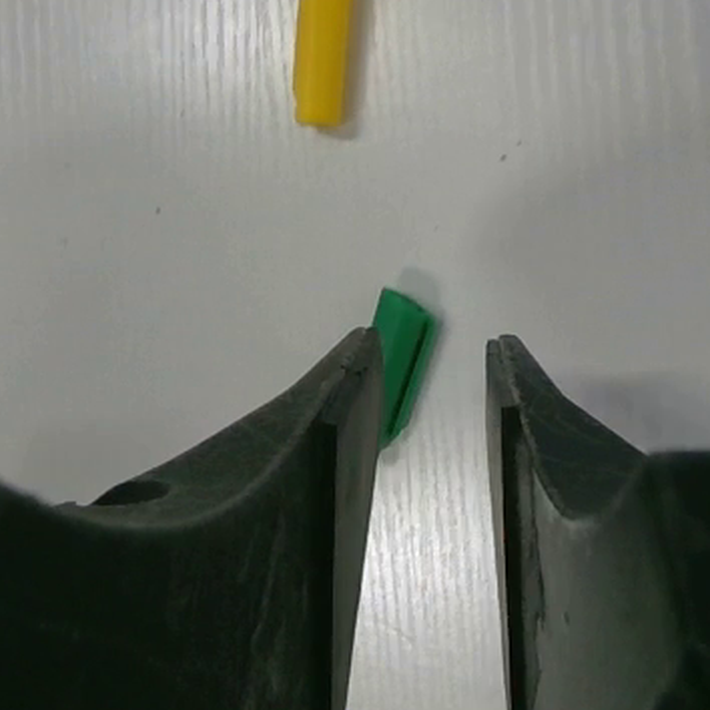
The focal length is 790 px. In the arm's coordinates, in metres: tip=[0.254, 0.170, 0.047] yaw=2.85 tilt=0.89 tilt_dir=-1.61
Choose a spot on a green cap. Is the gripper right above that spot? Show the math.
Green cap: at (402, 349)
Spot straight below the gripper: (498, 319)
Gap right in the image ≈ -0.021 m
Gap up in the image ≈ -0.007 m
Image right, in the arm's axes = (cos(yaw), sin(yaw)) = (cos(2.85), sin(2.85)) = (-0.958, 0.287)
Image up, in the arm's axes = (-sin(yaw), cos(yaw)) = (-0.287, -0.958)
Move = gap right · image right + gap up · image up = -0.021 · (-0.958, 0.287) + (-0.007) · (-0.287, -0.958) = (0.022, 0.001) m
New position = tip + move = (0.254, 0.170) + (0.022, 0.001) = (0.276, 0.171) m
Distance to move = √(0.022² + 0.001²) = 0.022 m
Lined up (within 0.02 m)? 0.022 ≥ 0.02, so no
